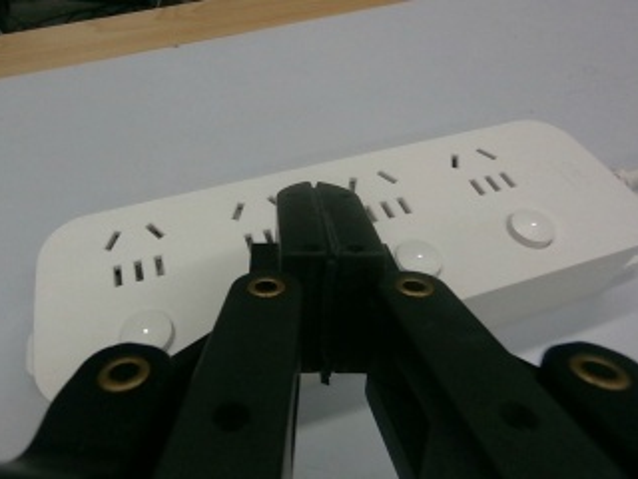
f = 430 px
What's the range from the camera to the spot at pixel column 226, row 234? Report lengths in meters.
0.139 m
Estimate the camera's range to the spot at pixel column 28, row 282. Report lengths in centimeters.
15.9 cm
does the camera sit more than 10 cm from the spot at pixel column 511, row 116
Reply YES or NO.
YES
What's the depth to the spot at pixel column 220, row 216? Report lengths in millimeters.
143 mm
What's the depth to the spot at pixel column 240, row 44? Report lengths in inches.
10.6 in
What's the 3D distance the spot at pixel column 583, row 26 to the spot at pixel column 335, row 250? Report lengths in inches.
12.7 in
